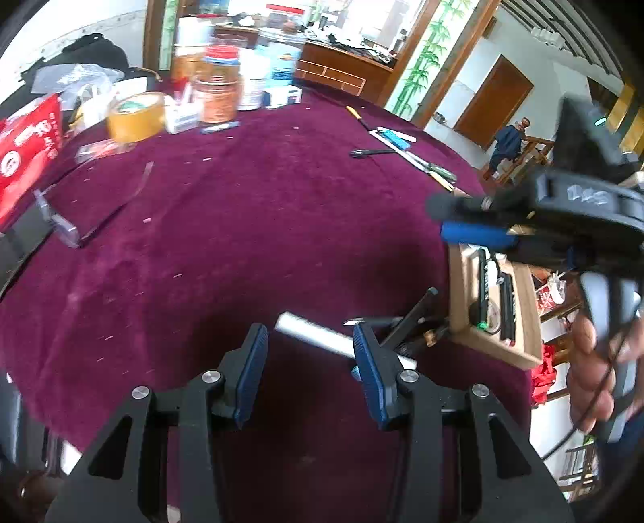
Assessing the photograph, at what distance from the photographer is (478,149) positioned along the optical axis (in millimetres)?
3653

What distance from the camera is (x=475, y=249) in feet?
1.129

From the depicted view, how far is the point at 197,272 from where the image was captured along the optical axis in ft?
0.712

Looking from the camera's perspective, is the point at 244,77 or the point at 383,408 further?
the point at 244,77

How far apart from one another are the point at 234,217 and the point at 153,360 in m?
0.171

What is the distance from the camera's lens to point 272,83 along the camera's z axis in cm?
41.2

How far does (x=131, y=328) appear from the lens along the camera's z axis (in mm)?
168

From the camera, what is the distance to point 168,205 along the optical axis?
24.5cm

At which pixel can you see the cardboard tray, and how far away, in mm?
(493, 352), 249 mm

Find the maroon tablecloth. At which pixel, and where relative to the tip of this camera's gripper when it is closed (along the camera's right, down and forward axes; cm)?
(241,225), offset (-7.4, -7.8, 13.0)

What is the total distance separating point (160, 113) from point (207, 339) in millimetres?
356

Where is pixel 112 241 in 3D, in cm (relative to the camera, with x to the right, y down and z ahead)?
(-20.7, -2.4, 20.0)

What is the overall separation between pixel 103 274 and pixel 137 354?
3.52 inches

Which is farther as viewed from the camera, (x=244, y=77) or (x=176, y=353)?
(x=244, y=77)

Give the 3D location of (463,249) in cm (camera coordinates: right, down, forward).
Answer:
(25.5, -2.6, 35.6)

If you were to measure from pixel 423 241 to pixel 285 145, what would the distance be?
0.860 feet

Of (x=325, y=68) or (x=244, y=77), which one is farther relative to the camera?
(x=325, y=68)

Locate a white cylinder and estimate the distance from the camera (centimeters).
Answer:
(322,337), 21.3 centimeters

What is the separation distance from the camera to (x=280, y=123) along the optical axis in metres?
0.401

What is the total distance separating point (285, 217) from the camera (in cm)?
28.4
